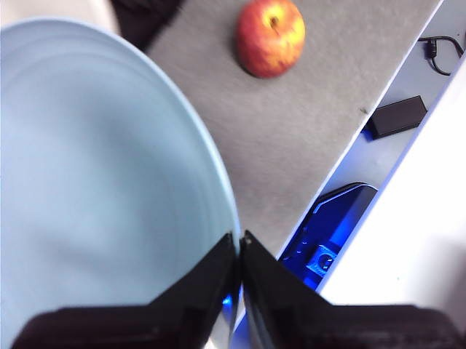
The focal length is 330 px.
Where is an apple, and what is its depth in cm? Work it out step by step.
Location: (271, 29)
Edges: (236, 38), (303, 38)
Apparent size = 303 - 236 = 67 px
True size ≈ 6.8 cm
Depth = focal length · true size / apparent size = 330 · 6.8 / 67 = 33.5 cm
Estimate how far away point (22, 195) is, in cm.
18.6
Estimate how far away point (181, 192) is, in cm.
16.3
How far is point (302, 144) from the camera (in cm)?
35.7
